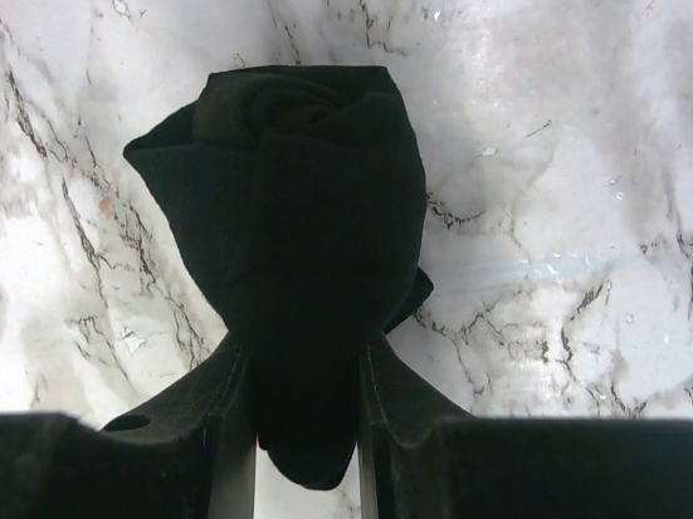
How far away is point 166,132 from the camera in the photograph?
0.389 ft

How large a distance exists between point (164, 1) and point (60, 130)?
0.057 metres

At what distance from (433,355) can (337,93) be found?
0.302 feet

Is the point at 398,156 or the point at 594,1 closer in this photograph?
the point at 398,156

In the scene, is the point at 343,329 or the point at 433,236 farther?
the point at 433,236

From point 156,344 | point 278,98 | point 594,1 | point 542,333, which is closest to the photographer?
point 278,98

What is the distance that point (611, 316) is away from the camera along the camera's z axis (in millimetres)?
148

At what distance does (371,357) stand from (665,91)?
10.8 centimetres

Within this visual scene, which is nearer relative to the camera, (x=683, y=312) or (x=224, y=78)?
(x=224, y=78)

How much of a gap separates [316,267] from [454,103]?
0.240 ft

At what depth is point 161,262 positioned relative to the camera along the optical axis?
0.171 meters

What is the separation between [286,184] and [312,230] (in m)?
0.011

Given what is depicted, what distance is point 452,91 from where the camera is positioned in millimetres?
143

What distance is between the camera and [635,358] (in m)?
0.149

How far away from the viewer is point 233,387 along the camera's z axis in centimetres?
9.0

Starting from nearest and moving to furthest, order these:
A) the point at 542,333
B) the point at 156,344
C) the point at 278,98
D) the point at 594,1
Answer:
the point at 278,98
the point at 594,1
the point at 542,333
the point at 156,344

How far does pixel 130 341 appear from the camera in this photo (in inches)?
7.08

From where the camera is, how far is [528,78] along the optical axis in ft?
0.457

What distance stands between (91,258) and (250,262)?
0.336 feet

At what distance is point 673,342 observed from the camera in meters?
0.147

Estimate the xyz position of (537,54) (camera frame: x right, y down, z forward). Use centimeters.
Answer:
(5.3, -5.7, 13.8)

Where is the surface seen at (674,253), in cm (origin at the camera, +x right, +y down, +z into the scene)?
(9.3, -0.2, 14.2)

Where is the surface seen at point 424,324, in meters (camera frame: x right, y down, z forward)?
(0.025, 0.021, 0.159)
